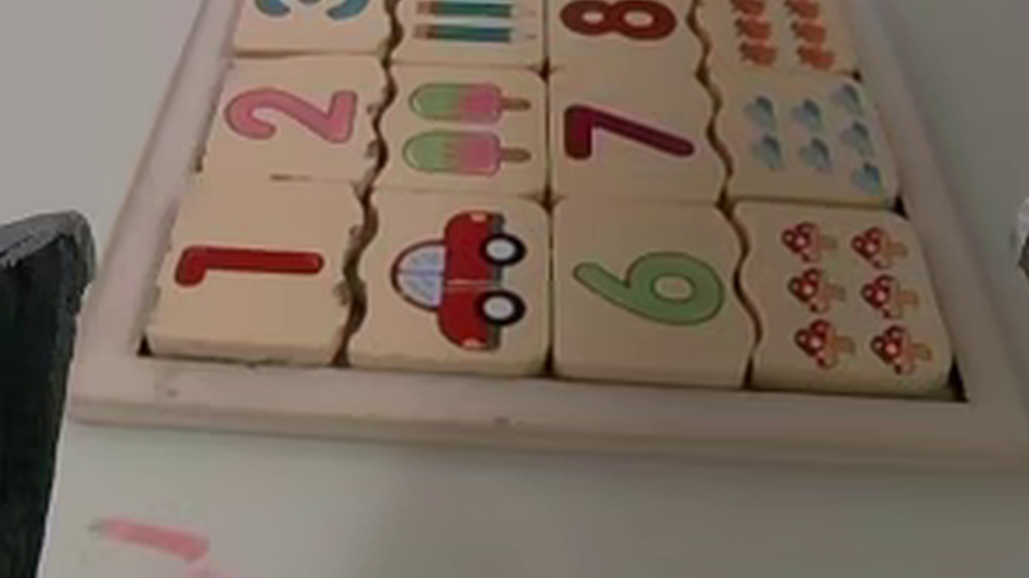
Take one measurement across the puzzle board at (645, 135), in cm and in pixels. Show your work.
Actual span ≈ 13.1 cm
Endpoints: (161, 112), (931, 150)
Span in the image = √((931 − 161)² + (150 − 112)²) = 771 px
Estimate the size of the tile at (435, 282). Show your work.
Actual span ≈ 2.7 cm
Endpoints: (362, 279), (547, 288)
Span in the image = √((547 − 362)² + (288 − 279)²) = 185 px
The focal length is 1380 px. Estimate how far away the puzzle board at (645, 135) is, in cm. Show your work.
Depth = focal length × actual span ÷ span in the image = 1380 × 13.1 ÷ 771 = 23.4 cm
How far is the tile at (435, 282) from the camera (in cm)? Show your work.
Depth = focal length × actual span ÷ span in the image = 1380 × 2.7 ÷ 185 = 20.1 cm
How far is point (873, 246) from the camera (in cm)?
21.0
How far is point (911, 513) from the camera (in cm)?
17.4
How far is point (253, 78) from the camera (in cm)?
24.3
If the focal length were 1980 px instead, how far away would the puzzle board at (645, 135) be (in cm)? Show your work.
Depth = focal length × actual span ÷ span in the image = 1980 × 13.1 ÷ 771 = 33.6 cm
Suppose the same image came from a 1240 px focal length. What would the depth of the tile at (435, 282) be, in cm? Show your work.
Depth = focal length × actual span ÷ span in the image = 1240 × 2.7 ÷ 185 = 18.1 cm
